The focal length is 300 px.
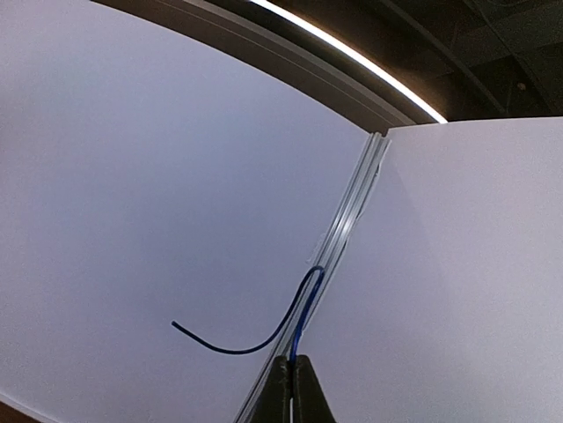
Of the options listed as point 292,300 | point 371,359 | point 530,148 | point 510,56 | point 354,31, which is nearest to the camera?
point 530,148

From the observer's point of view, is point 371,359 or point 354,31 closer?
point 371,359

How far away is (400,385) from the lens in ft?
1.032

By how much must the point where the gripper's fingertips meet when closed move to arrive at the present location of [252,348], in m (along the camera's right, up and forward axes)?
(-0.074, -0.242, 0.497)

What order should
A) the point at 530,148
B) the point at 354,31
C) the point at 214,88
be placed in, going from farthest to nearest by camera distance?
the point at 354,31
the point at 214,88
the point at 530,148

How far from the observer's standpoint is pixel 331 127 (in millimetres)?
576

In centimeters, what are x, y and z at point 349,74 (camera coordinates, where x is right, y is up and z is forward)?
(63.0, 132.9, 270.3)

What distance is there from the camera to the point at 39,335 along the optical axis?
0.448 metres

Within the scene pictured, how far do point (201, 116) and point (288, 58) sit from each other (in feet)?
7.859

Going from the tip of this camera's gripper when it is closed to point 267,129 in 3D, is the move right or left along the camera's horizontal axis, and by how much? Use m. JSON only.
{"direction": "left", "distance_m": 0.035}

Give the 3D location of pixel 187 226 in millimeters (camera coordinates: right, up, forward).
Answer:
(-178, -32, 523)

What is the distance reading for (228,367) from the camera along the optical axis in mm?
579

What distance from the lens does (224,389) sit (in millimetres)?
582

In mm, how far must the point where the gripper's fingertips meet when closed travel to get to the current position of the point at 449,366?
280

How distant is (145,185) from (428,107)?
245.4cm

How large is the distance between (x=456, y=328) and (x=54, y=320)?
2.298 ft

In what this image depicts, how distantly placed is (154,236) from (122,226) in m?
0.063

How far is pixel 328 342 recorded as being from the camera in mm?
491

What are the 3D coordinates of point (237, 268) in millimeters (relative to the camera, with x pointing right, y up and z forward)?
(-92, -112, 560)

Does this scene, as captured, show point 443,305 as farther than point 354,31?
No

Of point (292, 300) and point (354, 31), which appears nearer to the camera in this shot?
point (292, 300)

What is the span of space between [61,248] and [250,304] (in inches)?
15.52

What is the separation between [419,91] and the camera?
225.3 cm

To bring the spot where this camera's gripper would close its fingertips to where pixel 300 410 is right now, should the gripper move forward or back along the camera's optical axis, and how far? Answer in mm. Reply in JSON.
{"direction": "back", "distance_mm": 30}

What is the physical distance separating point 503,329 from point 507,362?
0.036 meters

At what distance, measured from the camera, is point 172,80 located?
479 mm

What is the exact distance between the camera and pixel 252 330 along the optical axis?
0.584 metres
